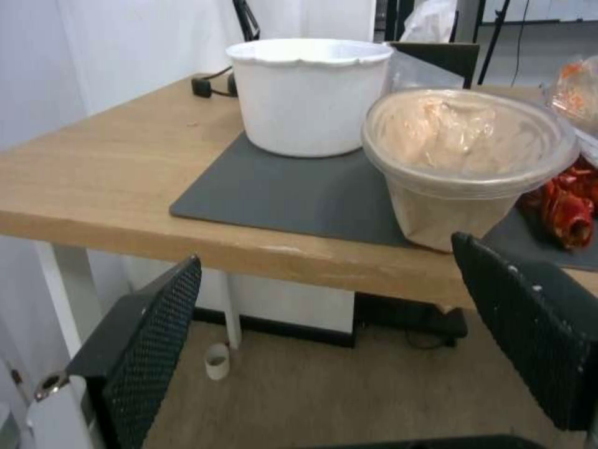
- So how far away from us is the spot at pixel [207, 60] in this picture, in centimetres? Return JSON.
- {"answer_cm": 86.6}
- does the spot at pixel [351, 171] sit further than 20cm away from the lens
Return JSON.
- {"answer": true}
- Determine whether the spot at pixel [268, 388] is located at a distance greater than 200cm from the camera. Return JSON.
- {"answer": false}
